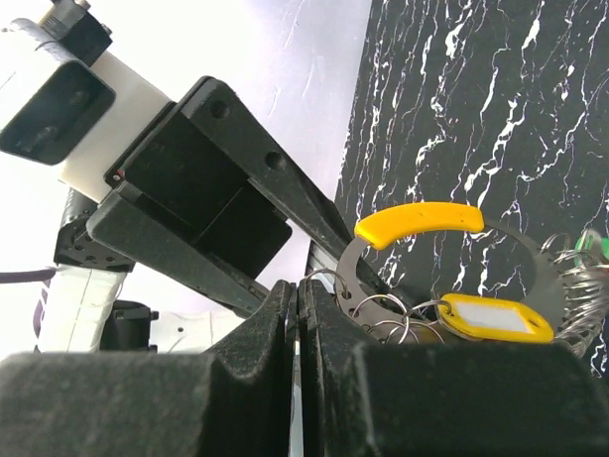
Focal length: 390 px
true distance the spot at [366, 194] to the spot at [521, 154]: 0.309 m
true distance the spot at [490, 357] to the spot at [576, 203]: 0.379 m
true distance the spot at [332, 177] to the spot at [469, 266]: 0.410 m
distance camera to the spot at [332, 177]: 0.805 m
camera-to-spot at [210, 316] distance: 0.523 m
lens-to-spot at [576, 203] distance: 0.337 m
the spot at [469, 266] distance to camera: 0.447 m
